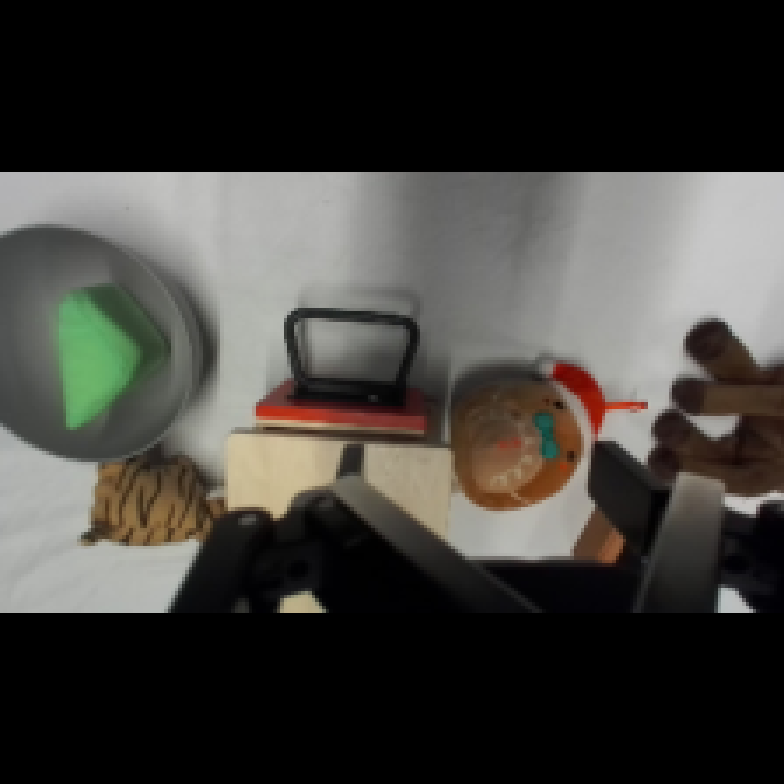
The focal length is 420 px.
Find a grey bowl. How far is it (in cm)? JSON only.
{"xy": [166, 281], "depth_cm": 31.5}
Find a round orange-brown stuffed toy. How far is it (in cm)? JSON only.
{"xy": [516, 439], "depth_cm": 31.7}
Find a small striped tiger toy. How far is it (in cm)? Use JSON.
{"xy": [148, 498], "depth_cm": 33.9}
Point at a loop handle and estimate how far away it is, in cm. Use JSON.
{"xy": [351, 358], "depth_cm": 37.7}
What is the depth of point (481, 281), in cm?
36.0
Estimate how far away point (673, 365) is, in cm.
37.9
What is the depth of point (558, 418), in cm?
33.2
